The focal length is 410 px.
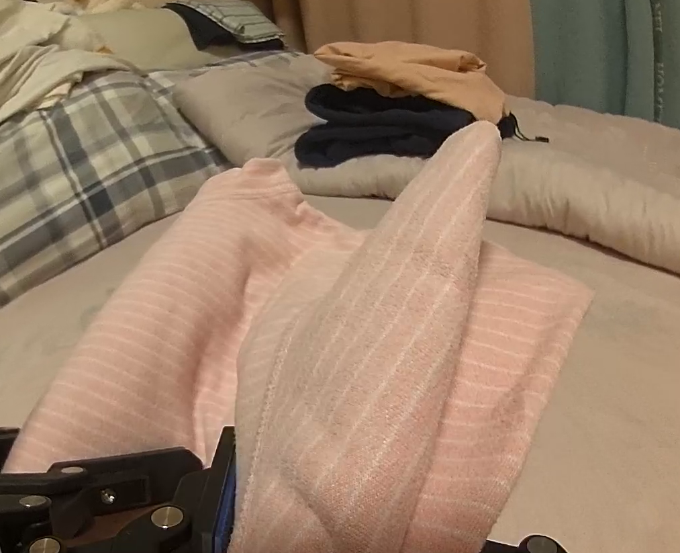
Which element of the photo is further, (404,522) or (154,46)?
(154,46)

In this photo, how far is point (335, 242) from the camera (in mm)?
190

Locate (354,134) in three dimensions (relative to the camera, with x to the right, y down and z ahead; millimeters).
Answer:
(23, -197, 559)

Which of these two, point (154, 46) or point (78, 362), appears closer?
point (78, 362)

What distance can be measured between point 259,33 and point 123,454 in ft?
3.840

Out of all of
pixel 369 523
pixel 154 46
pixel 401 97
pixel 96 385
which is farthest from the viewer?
pixel 154 46

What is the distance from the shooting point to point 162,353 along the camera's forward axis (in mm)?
135

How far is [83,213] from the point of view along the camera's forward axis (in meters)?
0.481

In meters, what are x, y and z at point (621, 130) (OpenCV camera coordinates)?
(0.621, -0.337, 0.721)

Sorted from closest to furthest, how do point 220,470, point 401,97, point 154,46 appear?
point 220,470, point 401,97, point 154,46

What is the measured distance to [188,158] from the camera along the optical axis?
0.628 meters

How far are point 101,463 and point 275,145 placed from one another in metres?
0.606

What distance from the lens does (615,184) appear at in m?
0.413

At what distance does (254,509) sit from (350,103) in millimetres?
570

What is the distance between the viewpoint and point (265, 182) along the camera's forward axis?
20.4 cm

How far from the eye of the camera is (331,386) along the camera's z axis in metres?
0.082

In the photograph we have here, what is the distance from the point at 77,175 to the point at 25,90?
20.6cm

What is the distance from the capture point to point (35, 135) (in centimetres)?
45.2

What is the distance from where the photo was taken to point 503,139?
0.549 metres

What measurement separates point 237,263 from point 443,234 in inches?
3.90

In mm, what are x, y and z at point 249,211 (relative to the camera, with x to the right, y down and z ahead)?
(-41, -31, 190)

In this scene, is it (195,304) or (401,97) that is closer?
(195,304)
